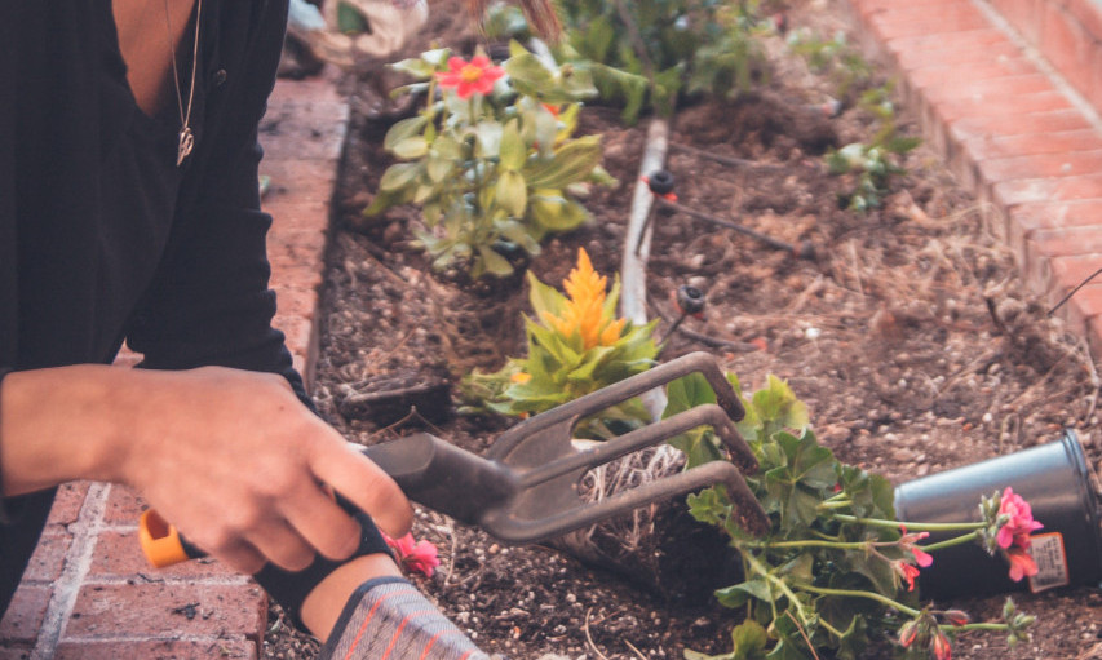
[request] the green leafy plant seen at x=491, y=156, width
Measure in centimeters. Digits only.
[reply] 18
[request] What would the metal fork tine seen at x=631, y=503 measure tip to tip? Measure in centimeters. Digits only.
[reply] 11
[request] which is nearer, the garden fork seen at x=548, y=466 or the green leafy plant seen at x=491, y=156
[reply] garden fork
[request] What is the true length of the garden fork seen at x=548, y=466, not its size in pixels? Measure in centimeters. Digits only.
[reply] 26
